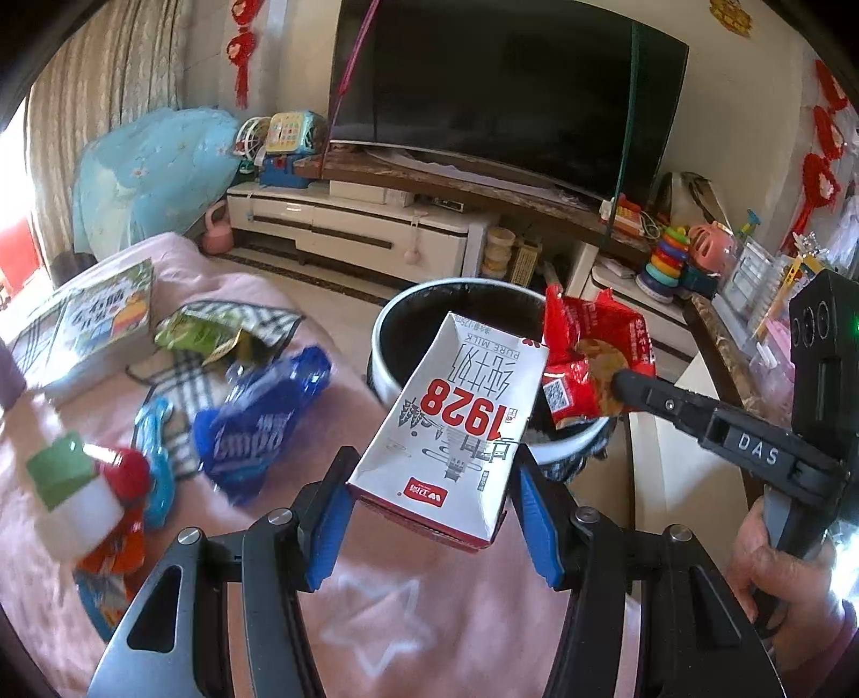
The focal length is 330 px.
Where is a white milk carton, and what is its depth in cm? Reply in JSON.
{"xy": [436, 464], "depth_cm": 10.4}
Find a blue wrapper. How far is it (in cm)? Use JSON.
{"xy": [242, 437], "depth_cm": 15.2}
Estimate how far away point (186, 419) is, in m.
0.195
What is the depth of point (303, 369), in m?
0.199
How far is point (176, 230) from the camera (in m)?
1.046
